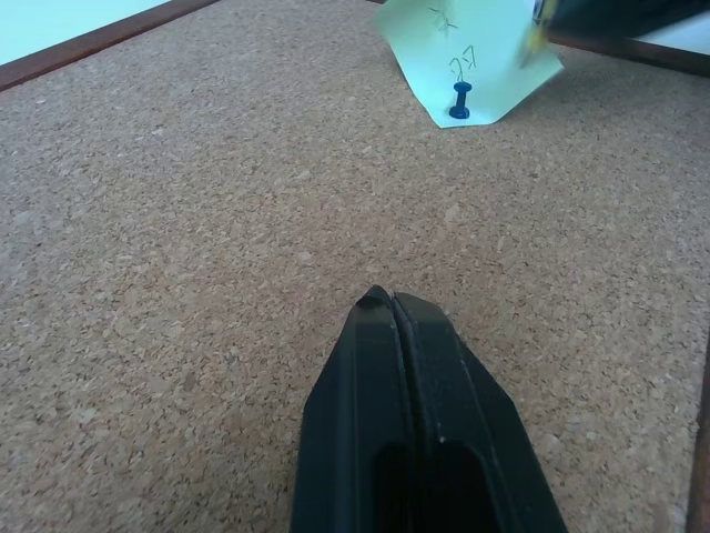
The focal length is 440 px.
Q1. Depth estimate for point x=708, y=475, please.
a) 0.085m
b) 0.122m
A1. a

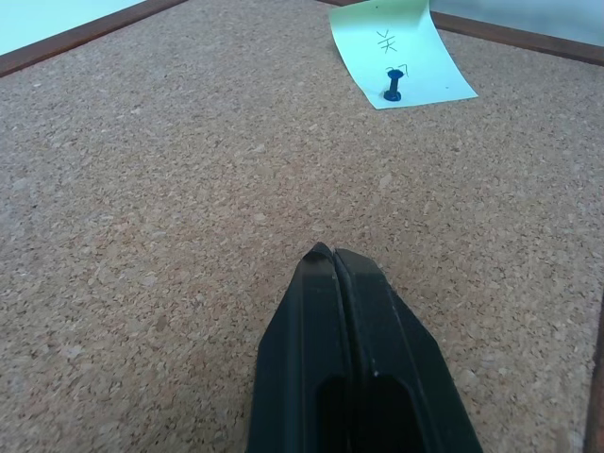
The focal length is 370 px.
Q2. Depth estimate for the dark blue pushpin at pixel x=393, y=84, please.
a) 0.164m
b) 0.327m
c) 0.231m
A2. a

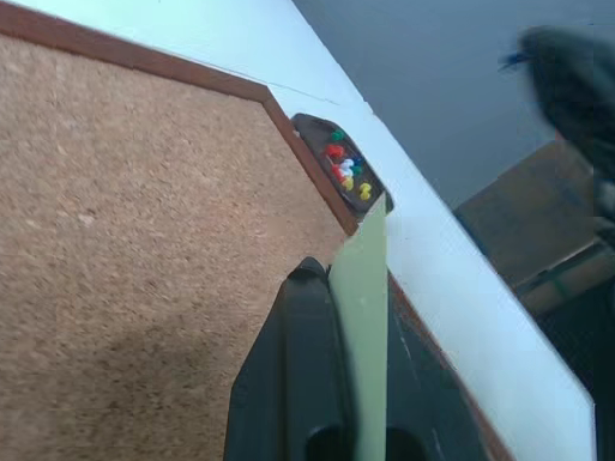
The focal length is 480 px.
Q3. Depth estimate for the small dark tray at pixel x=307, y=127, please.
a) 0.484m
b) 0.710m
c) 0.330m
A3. c

